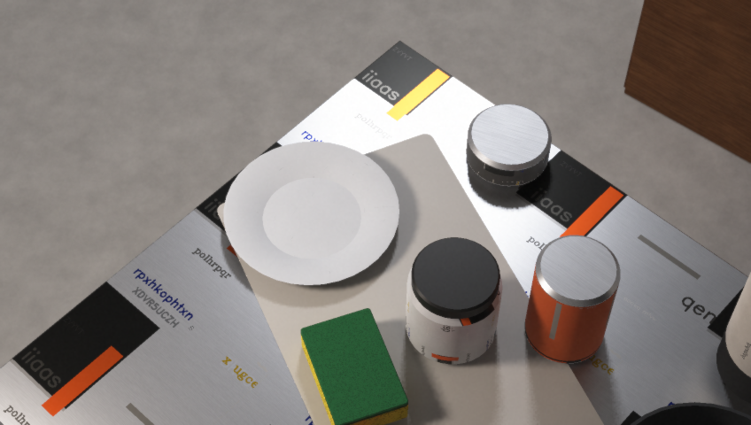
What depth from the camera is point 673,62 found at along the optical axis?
2.43 meters

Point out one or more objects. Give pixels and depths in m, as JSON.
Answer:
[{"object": "plate", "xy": [311, 212], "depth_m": 1.316}]

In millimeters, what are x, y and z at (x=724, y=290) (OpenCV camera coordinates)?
(334, 75, 1270)

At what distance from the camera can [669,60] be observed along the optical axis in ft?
7.99

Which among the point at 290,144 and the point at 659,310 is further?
the point at 290,144

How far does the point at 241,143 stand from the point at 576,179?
125.1 cm

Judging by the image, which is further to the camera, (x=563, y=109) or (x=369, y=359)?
(x=563, y=109)

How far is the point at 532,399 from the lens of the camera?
120.3 centimetres

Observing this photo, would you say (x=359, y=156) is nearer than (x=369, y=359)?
No

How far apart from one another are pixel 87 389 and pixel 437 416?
0.32m

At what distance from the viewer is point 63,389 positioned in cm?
120.8

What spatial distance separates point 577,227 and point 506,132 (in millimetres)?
120

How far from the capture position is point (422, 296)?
3.790 feet

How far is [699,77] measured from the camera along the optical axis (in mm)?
2412

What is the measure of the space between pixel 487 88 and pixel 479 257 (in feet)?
4.72

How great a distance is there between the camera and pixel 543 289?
3.763ft

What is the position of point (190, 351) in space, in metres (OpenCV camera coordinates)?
(-0.171, 0.129, 1.231)

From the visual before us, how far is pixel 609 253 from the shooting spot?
3.812 feet
